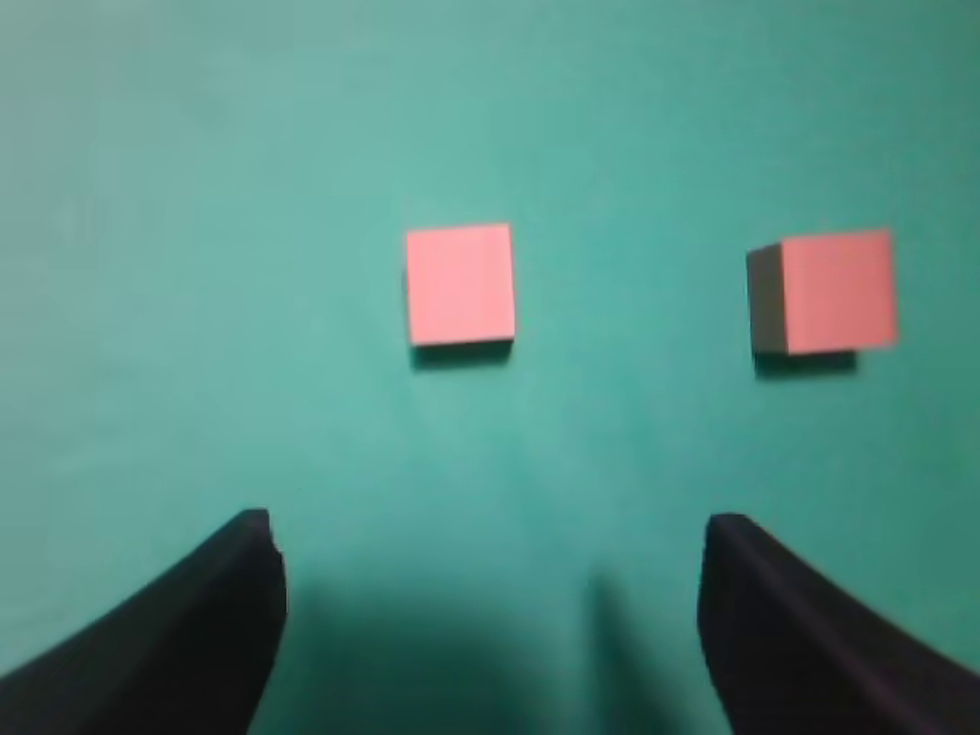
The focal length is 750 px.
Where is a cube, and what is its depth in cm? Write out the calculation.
Position in the image: (821, 290)
Opposite edges: (818, 234), (826, 350)
Span in pixels = sqrt((826 - 818)**2 + (350 - 234)**2) = 116 px
Real span ~ 3.2 cm
Depth = focal length * real span / span in pixels = 750 * 3.2 / 116 = 20.7 cm
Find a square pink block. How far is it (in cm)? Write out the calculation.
Position in the image: (461, 267)
Opposite edges: (457, 228), (464, 342)
Span in pixels = sqrt((464 - 457)**2 + (342 - 228)**2) = 114 px
Real span ~ 3.2 cm
Depth = focal length * real span / span in pixels = 750 * 3.2 / 114 = 21.1 cm
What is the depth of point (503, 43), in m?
0.240
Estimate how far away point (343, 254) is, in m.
0.240
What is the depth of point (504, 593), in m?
0.238
